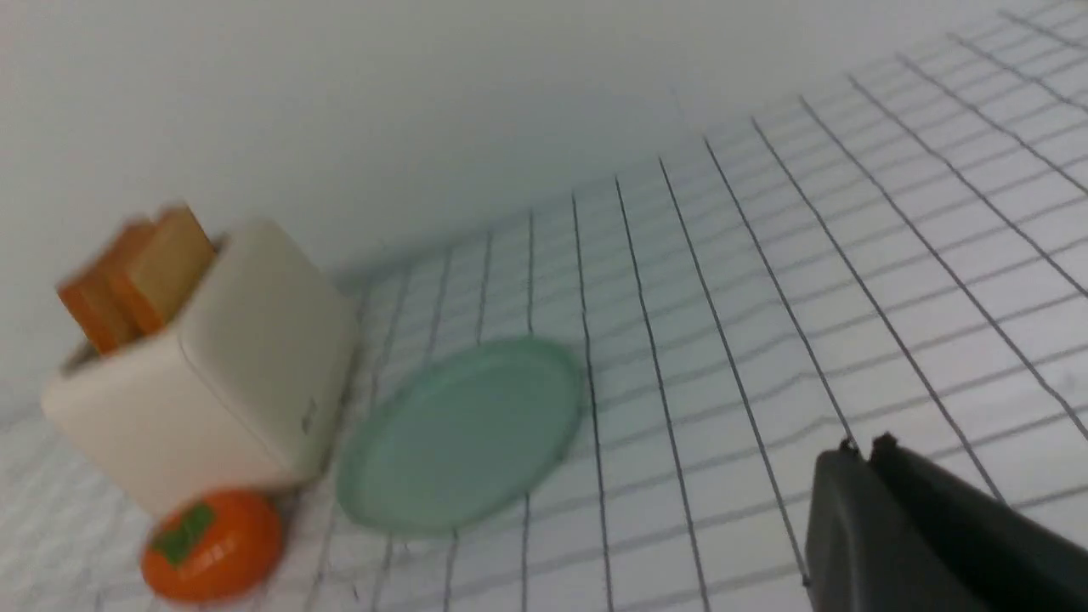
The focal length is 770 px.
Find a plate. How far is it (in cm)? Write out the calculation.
Pixel: (460, 434)
Opposite edges: (338, 494), (584, 384)
Apparent size = sqrt((584 - 338)^2 + (494 - 384)^2) = 269 px
Real size ≈ 18.6 cm
Distance from the camera = focal length * real size / apparent size = 770 * 18.6 / 269 = 53.2 cm
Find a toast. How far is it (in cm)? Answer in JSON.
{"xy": [135, 272], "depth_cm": 49.6}
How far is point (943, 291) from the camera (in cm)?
45.7
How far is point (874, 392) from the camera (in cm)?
42.2
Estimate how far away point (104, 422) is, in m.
0.51
